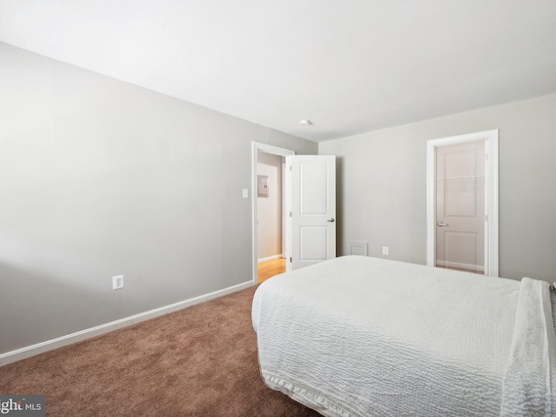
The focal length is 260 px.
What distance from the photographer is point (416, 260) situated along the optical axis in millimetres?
3488

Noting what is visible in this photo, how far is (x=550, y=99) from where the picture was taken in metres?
2.53

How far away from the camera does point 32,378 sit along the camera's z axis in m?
1.75

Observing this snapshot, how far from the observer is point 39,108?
2.04 metres

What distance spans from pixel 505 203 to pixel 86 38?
13.7 feet

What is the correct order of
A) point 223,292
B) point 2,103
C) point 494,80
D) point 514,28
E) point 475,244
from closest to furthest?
point 514,28
point 2,103
point 494,80
point 223,292
point 475,244

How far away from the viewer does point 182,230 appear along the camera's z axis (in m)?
2.83

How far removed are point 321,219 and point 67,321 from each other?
313 centimetres

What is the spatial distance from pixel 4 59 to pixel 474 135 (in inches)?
174

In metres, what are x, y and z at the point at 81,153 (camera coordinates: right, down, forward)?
(-1.62, -0.45, 2.23)

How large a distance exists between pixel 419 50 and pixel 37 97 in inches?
113

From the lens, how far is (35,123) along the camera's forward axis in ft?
6.63

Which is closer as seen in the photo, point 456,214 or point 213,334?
point 213,334

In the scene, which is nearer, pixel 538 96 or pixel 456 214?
pixel 538 96

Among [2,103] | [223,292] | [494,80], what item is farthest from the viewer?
[223,292]

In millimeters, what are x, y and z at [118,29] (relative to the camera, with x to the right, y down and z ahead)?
(-1036, -1170, 1739)

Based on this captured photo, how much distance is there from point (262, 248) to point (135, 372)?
11.1ft

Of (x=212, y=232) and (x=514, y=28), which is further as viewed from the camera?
(x=212, y=232)

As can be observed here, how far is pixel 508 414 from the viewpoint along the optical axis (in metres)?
0.68

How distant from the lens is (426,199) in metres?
3.38

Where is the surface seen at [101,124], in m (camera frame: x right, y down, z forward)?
(-1.53, -0.73, 2.32)

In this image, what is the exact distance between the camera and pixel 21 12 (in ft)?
5.30

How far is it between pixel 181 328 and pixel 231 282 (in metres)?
0.97
